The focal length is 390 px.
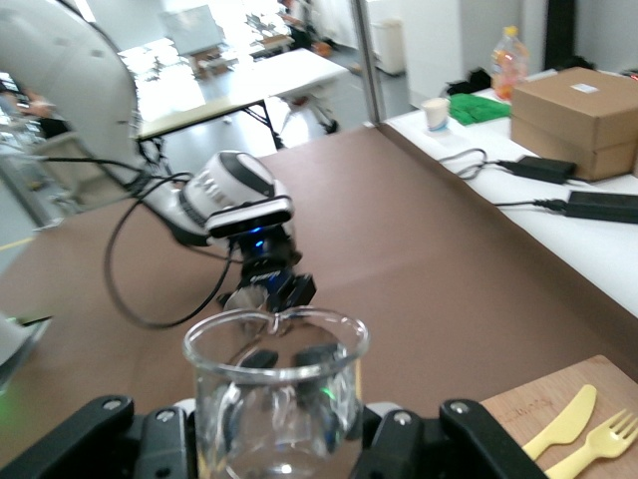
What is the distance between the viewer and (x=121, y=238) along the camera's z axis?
1040 mm

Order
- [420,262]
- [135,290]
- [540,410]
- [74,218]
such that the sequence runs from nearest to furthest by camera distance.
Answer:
[540,410], [420,262], [135,290], [74,218]

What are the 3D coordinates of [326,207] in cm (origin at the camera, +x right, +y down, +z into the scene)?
(1.1, -7.9, 90.3)

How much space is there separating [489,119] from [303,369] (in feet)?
3.871

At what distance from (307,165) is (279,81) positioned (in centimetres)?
155.9

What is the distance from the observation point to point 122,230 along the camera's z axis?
1.083 meters

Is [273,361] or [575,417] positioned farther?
[575,417]

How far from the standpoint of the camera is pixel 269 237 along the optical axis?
0.452 m

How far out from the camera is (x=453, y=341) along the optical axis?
511 mm

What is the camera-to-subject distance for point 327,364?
117 mm

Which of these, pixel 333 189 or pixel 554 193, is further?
pixel 333 189

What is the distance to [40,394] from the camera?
2.026 feet

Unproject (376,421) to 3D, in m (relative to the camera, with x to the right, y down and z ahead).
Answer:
(0.016, 0.054, 0.116)

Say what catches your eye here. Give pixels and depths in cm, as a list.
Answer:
- tumbler (276, 394): 11.1 cm

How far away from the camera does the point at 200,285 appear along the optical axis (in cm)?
76.2

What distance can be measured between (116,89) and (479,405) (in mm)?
551

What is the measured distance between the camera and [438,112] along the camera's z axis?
106.8cm

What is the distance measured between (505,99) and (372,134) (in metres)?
0.433
